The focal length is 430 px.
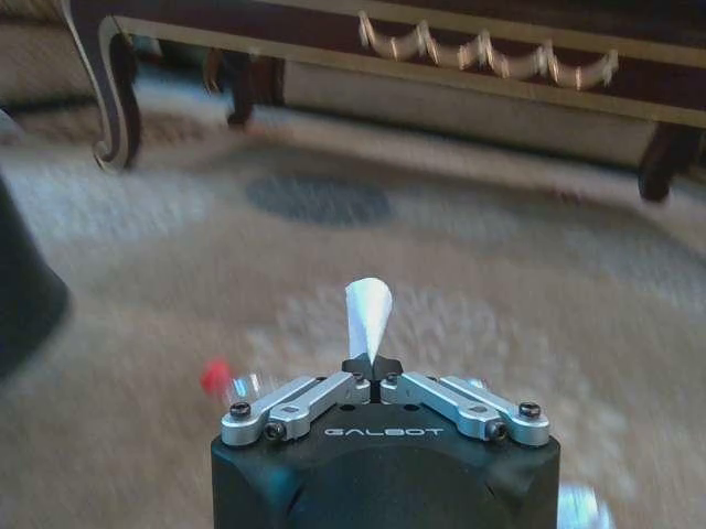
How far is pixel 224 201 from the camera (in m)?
0.948

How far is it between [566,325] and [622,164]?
1594mm

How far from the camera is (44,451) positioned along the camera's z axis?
37.0 cm

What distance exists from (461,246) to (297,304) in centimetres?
43.1

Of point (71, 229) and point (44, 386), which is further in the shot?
point (71, 229)

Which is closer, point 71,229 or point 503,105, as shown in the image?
point 71,229

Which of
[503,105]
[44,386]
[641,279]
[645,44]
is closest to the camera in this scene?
[44,386]

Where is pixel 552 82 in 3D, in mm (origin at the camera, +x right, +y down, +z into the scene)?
(371, -336, 777)

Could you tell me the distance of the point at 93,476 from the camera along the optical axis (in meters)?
0.355

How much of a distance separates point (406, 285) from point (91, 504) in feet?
1.679

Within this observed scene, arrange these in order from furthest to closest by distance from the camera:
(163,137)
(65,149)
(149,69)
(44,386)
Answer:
(149,69) > (163,137) > (65,149) > (44,386)

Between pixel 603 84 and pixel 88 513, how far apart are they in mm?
940

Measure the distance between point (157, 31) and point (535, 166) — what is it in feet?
4.785

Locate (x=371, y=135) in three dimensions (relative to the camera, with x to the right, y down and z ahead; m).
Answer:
(0.101, -0.564, 1.842)

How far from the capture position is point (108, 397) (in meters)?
0.431

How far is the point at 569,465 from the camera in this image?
17.14 inches

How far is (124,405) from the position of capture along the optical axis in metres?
0.425

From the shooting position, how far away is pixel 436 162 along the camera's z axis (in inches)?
61.14

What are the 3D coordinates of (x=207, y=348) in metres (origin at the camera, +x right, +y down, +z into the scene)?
(-0.167, 0.098, 0.516)

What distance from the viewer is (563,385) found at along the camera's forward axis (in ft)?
1.792

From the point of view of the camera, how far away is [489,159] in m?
1.726

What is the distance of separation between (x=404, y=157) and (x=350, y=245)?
83.4 centimetres

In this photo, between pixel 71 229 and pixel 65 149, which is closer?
pixel 71 229
